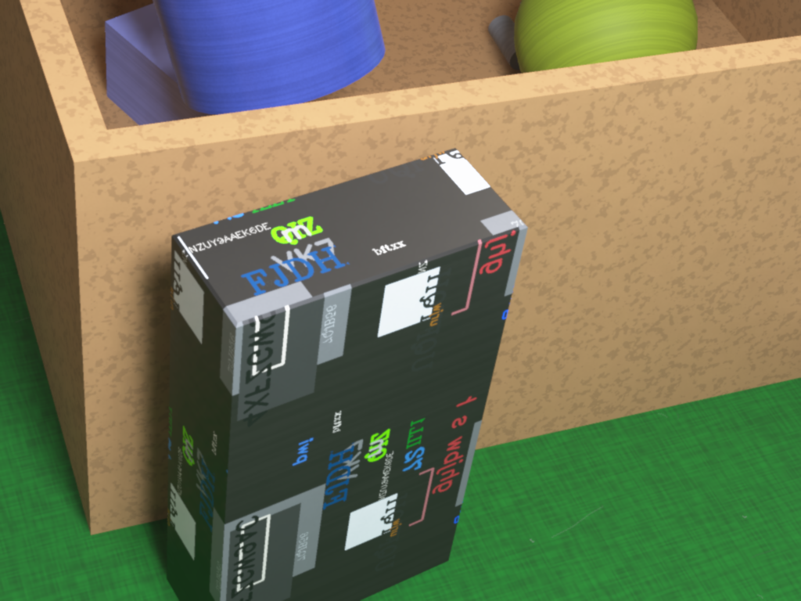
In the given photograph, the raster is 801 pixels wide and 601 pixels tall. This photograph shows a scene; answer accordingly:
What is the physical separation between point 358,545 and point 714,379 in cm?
18.1

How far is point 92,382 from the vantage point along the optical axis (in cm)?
47.6

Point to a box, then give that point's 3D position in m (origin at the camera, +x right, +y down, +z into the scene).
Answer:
[333,382], at (-0.019, 0.023, 0.427)

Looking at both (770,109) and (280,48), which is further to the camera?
(280,48)

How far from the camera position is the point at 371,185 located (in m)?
0.431

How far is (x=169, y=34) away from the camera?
597 millimetres

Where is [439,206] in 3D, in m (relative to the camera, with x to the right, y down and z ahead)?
(0.011, -0.026, 0.428)

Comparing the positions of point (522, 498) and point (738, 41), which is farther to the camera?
point (738, 41)

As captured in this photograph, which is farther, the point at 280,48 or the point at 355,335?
the point at 280,48

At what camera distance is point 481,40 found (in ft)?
2.503

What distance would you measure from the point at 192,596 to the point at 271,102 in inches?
7.72

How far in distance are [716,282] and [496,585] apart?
137 millimetres

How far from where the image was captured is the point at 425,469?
0.488 metres

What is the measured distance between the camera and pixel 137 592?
51.7cm

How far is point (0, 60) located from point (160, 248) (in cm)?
13.9

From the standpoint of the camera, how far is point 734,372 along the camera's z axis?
60.6 cm

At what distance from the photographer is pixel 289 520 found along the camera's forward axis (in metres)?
0.464

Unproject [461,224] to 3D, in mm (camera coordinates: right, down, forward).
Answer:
(17, -21, 423)
